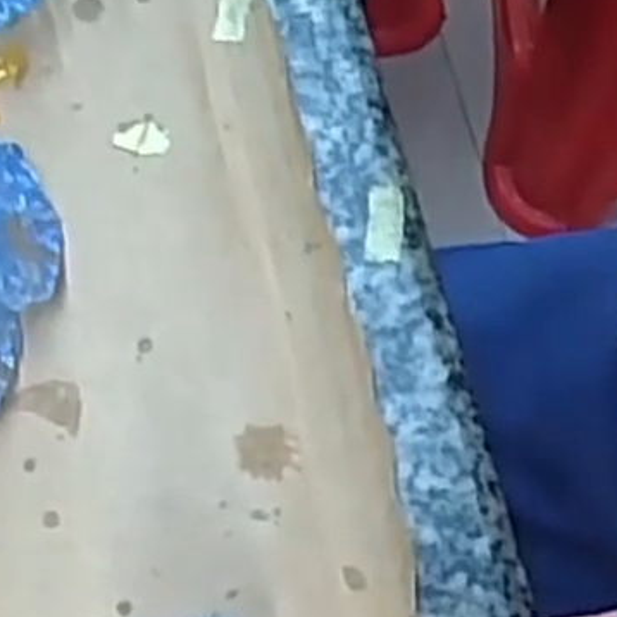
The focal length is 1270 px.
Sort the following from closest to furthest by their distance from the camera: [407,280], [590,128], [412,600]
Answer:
[412,600] → [407,280] → [590,128]

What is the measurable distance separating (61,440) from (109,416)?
1.1cm

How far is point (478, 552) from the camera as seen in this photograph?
10.36 inches

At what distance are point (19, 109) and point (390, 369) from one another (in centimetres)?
10.4

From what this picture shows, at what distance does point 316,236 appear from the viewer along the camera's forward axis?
28.0 centimetres

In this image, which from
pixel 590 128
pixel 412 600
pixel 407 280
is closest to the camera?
pixel 412 600

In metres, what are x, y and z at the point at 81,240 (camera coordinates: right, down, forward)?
(-0.050, -0.015, 0.281)

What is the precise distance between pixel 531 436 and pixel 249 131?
158mm

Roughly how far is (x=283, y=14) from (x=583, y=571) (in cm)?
21.0

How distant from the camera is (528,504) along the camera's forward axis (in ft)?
1.335

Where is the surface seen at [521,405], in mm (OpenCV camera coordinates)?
(65, 30, 393)

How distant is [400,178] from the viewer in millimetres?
290

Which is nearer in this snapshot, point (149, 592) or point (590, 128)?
point (149, 592)

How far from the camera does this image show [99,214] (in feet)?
0.929

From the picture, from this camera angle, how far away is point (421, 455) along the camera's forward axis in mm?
270

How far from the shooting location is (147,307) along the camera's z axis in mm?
276

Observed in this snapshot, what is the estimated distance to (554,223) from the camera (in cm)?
101.5

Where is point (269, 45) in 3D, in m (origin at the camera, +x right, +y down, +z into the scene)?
(-0.009, -0.062, 0.298)

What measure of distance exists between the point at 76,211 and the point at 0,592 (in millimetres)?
81

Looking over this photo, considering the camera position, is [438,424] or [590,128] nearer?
[438,424]

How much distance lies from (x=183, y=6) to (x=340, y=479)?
0.392 ft

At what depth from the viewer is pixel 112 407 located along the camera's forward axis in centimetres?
27.0
